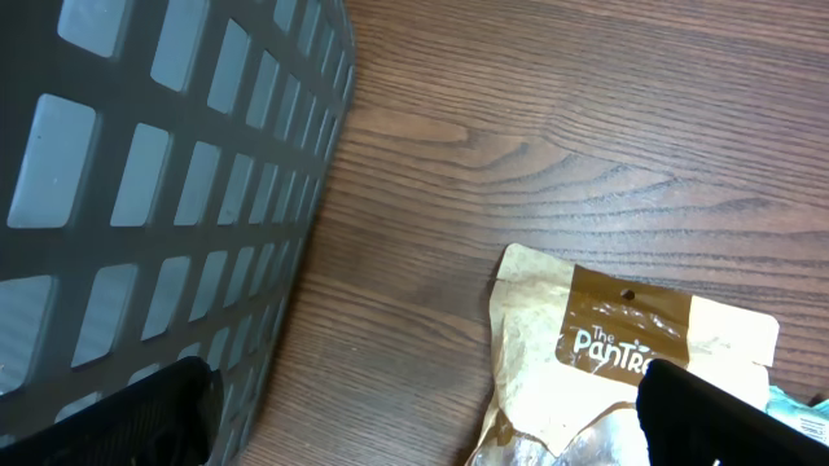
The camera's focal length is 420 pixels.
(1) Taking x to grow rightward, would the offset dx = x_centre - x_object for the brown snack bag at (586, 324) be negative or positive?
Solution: Negative
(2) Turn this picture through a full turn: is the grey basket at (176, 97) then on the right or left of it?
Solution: Left
